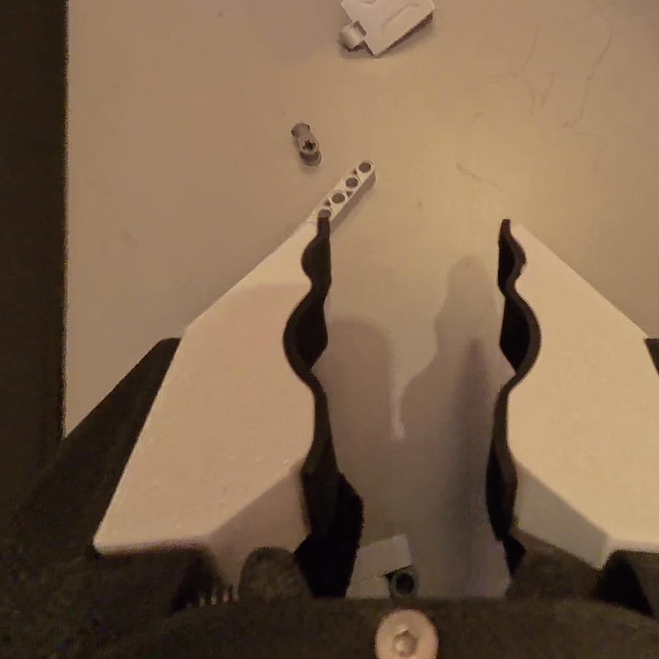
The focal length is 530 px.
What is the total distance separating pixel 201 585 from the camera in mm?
68

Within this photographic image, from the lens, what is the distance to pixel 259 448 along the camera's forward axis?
7.7cm

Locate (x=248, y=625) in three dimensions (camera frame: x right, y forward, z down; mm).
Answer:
(-7, 56, 27)

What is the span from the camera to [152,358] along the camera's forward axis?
0.308 feet

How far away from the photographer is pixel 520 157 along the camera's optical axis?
192 millimetres

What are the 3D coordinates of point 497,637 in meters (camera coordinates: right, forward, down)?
(0.016, 0.051, 0.028)

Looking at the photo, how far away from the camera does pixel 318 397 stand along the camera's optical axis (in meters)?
0.08

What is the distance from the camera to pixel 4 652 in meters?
0.06

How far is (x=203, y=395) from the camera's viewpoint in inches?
3.38

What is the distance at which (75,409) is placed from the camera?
18.9 centimetres

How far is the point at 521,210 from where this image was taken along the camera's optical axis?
7.32 inches
